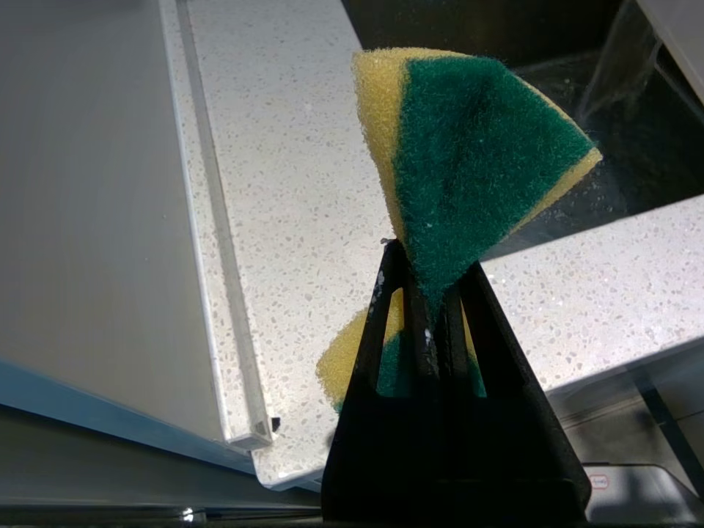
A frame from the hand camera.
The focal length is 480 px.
which farther the spot at <171, 333> or the spot at <283, 158> ... the spot at <283, 158>
Euclidean distance the spot at <586, 211> to the spot at <283, 158> ... 16.5 inches
farther from lens, the spot at <576, 327> or the spot at <225, 217> ... the spot at <225, 217>
Euclidean distance the spot at <225, 217> to the spot at <171, 333> ... 5.9 inches
the spot at <586, 211> depth value ... 24.0 inches
distance from camera to the spot at <305, 477> ... 11.4 inches
lens-to-spot at <239, 394> distance ... 10.7 inches
